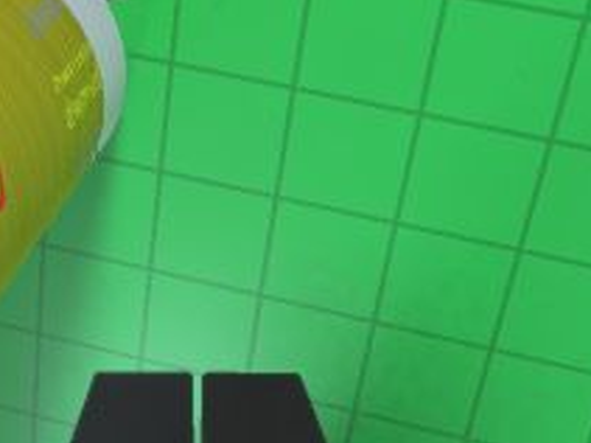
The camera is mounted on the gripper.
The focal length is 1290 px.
What distance is the surface at [435, 107] from the camera at (mm)? No need to be exact. Leave out the unit.
=> 256
Range to the surface at [519, 281] (mm)? No need to be exact. Leave out the unit.
=> 271
Depth reading at the surface at [306, 312] (mm)? No need to be exact. Leave out the unit.
=> 285
So how far away from us is the surface at [541, 236] in this picture (mm)? No need to be exact. Leave out the unit.
=> 265
Is the surface at [261, 178] at less than 600 mm from the camera? Yes or no?
=> Yes
For this image, determine the depth of the surface at [550, 329]. Answer in mm. No need to be exact. Leave out the unit.
=> 276
